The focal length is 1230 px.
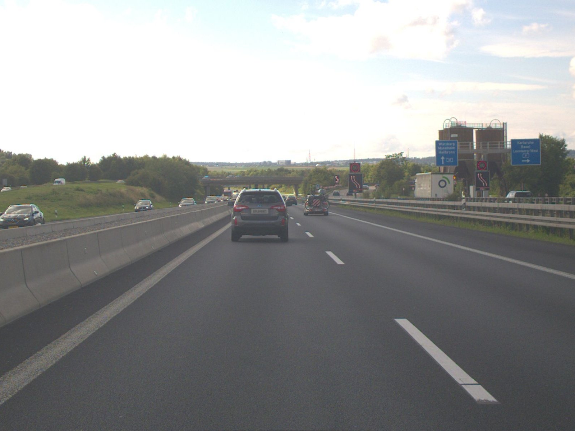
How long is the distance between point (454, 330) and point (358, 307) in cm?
309

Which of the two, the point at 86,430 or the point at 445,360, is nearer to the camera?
the point at 86,430

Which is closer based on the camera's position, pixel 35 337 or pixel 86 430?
pixel 86 430

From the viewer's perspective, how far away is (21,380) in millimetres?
10037

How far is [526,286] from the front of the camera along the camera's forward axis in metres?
20.1

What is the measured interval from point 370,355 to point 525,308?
5.22m

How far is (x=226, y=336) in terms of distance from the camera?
43.1 feet

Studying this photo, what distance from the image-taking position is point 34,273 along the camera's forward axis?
52.8 feet

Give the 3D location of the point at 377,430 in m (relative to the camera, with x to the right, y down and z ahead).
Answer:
(0.58, 1.37, 7.92)

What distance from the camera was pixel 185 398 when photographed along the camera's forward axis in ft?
30.1

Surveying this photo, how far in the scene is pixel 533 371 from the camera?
10.7 metres

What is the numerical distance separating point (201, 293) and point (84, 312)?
3.23 m

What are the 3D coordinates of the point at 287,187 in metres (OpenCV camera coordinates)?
(-0.01, -0.86, 38.47)

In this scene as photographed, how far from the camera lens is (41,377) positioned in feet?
33.6

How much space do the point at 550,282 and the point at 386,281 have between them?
2.77 m

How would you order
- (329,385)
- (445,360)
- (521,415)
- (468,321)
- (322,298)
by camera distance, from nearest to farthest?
1. (521,415)
2. (329,385)
3. (445,360)
4. (468,321)
5. (322,298)

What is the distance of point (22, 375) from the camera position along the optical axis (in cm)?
1036

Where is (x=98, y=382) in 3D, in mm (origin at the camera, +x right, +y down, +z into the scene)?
(-1551, 1358, 10076)

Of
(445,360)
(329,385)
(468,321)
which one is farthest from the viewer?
(468,321)

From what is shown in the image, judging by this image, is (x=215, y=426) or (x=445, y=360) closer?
(x=215, y=426)

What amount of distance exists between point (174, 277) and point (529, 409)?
46.2 ft

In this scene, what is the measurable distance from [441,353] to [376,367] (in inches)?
44.5

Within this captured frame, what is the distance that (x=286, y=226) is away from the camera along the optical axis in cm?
3784
